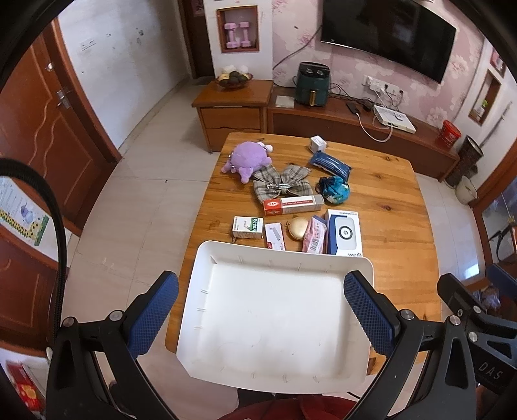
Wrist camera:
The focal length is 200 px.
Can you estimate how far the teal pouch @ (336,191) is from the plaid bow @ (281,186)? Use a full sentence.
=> Between the plaid bow @ (281,186) and the teal pouch @ (336,191), the distance is 13.4 cm.
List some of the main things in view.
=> White tray, plush toy, small boxes, shiny packets, plaid cloth item, wall-mounted screen, doors
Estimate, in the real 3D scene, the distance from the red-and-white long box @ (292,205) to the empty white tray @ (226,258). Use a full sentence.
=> The red-and-white long box @ (292,205) and the empty white tray @ (226,258) sit about 18.3 cm from each other.
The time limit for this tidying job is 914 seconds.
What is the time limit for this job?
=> 914 seconds
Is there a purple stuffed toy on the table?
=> Yes, a purple stuffed toy sits near the far left corner of the table.
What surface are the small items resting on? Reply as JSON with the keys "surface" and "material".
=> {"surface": "table", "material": "wood"}
